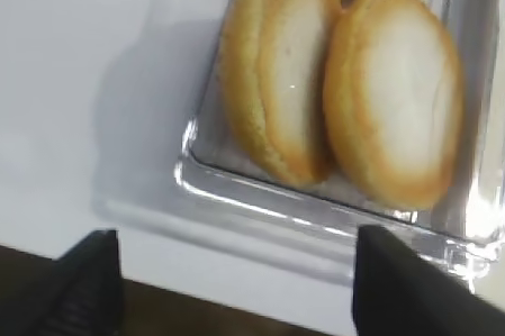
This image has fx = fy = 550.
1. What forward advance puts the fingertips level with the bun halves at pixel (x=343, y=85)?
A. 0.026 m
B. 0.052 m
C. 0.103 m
C.
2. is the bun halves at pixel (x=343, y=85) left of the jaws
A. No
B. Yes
A.
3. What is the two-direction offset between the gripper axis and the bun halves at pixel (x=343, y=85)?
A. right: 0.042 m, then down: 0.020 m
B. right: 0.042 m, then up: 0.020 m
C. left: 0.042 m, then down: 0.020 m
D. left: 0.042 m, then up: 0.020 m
B.
